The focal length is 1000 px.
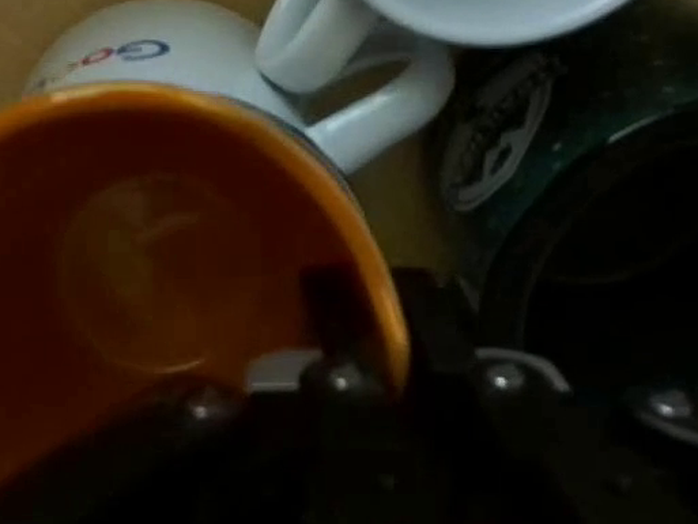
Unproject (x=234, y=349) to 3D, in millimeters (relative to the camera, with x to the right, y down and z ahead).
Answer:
(-28, 21, 243)

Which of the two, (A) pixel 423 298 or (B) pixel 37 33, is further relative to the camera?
(B) pixel 37 33

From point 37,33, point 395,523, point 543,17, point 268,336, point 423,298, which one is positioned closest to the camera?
point 395,523

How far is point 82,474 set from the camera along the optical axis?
0.10 meters

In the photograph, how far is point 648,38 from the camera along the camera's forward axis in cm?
23.8

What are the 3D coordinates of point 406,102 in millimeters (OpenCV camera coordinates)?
(11, -33, 212)

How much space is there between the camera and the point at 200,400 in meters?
0.12

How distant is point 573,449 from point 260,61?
13.5 centimetres

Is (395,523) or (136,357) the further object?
(136,357)

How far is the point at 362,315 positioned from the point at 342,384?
0.079ft

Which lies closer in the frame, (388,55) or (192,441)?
(192,441)

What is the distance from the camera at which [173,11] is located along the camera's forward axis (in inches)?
9.89

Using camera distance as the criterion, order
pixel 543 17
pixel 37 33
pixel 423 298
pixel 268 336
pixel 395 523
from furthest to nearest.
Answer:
pixel 37 33 → pixel 268 336 → pixel 543 17 → pixel 423 298 → pixel 395 523

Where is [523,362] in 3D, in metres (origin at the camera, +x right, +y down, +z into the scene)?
(0.022, 0.013, 0.137)

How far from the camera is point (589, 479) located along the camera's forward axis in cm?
10.5

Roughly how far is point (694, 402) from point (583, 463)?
1.12 inches

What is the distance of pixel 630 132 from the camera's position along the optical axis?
0.671 feet

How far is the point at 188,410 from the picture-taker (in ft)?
0.39

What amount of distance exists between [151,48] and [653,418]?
14.8 cm

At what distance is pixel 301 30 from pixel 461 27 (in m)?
0.04

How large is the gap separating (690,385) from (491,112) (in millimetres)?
85

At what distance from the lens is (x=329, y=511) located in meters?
0.10

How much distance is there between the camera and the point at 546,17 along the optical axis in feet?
0.65
